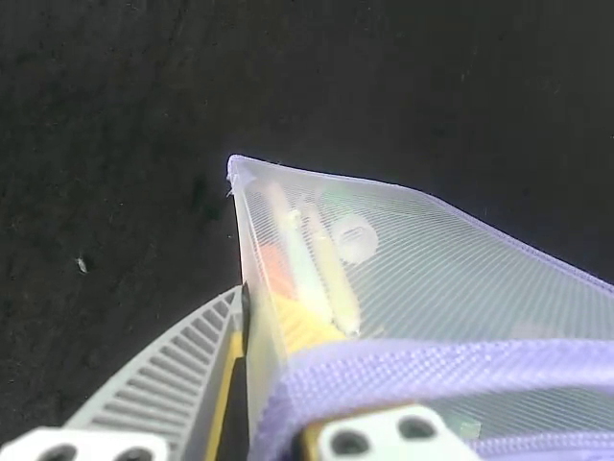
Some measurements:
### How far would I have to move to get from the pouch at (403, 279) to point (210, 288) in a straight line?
roughly 11.2 centimetres

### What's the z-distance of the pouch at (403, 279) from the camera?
Around 19.6 centimetres.

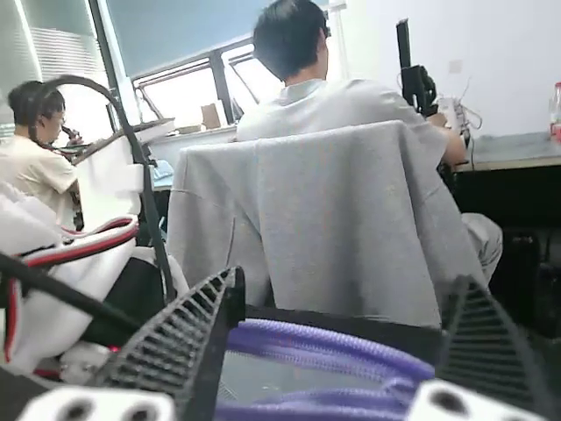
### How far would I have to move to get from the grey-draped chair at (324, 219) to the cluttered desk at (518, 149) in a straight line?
roughly 92.0 centimetres

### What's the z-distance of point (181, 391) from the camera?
Around 8.1 centimetres.

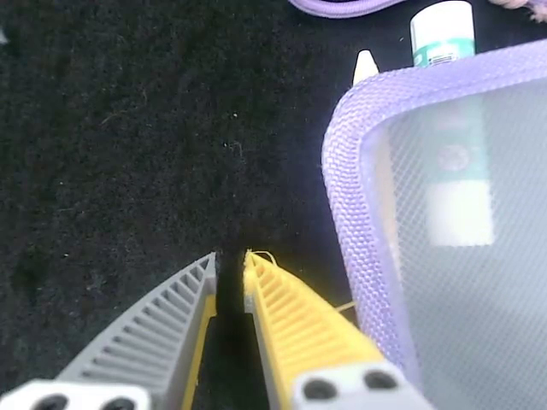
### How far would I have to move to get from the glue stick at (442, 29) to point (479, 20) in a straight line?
roughly 2.8 centimetres

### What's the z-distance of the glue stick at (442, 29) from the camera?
Around 13.8 centimetres.

